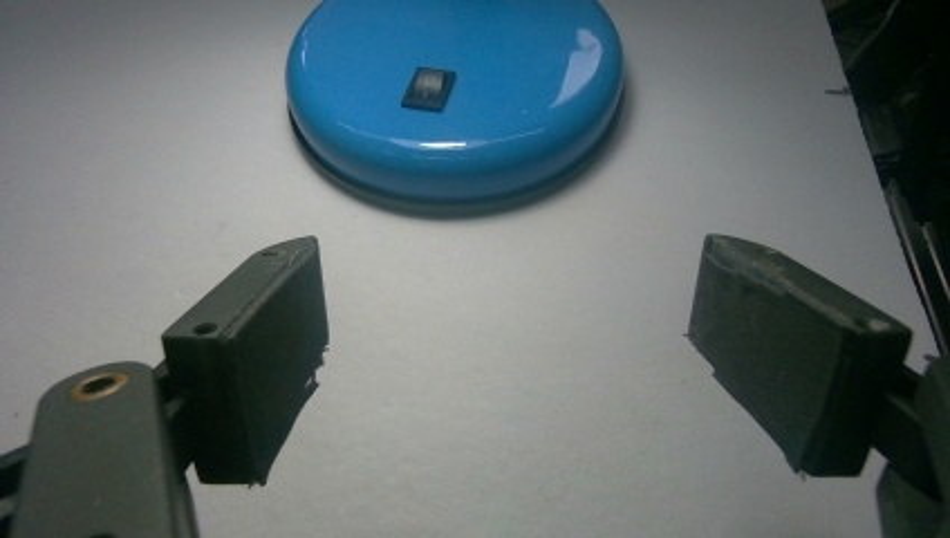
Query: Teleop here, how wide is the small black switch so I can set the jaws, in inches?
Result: 0.6 inches
